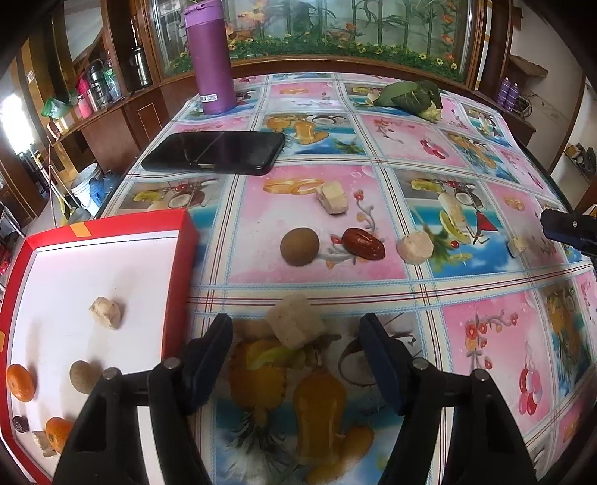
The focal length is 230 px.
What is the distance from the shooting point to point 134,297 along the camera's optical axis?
0.434 ft

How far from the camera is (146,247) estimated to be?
0.155 m

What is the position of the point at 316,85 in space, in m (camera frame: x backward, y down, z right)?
(-0.357, -0.338, 0.043)

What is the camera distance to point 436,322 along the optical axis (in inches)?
4.97

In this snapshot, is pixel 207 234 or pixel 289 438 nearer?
pixel 289 438

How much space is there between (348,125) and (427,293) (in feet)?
0.795

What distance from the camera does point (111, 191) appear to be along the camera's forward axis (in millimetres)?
204

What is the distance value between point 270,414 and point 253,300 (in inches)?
2.79

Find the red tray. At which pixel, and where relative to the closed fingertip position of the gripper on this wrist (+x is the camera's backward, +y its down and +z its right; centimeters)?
(179,283), offset (0.5, -1.9, -6.9)

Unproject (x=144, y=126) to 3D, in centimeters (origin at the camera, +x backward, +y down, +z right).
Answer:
(-94.6, -75.3, -86.7)

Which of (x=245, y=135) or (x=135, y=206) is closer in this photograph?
(x=135, y=206)

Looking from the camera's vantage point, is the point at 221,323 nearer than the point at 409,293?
Yes

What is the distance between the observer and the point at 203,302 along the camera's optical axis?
14.1cm

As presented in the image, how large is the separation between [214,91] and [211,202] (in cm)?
24.6

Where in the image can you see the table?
[502, 348]

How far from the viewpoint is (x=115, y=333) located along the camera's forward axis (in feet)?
0.381

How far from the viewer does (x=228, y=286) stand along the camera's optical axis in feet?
0.482

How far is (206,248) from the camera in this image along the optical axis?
0.541 ft

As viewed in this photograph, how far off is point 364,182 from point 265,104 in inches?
10.14
